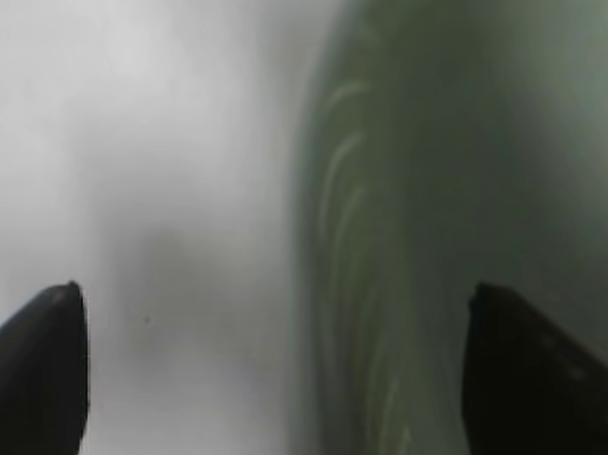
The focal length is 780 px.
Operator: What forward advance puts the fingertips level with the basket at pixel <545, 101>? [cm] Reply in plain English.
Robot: Projected onto the approach axis, the distance from the fingertips to the basket at pixel <545, 101> comes to 6.0 centimeters.
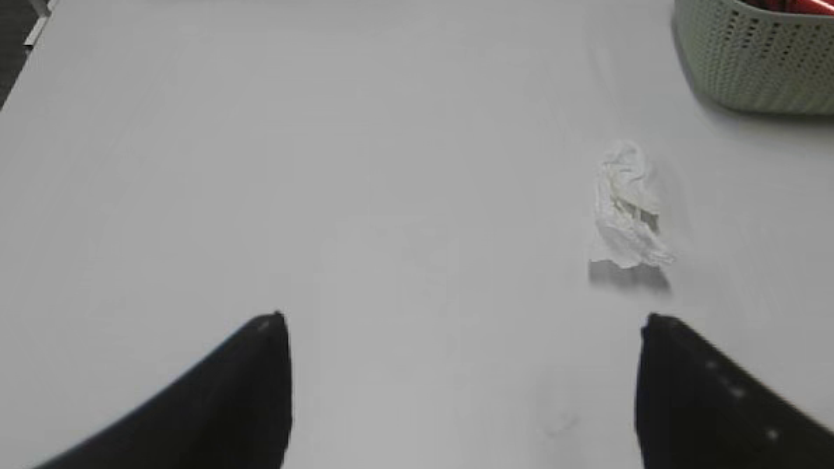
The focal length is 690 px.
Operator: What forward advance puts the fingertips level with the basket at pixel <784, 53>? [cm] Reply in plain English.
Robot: Projected onto the approach axis, the distance from the fingertips to the basket at pixel <784, 53> comes to 34.9 centimeters.
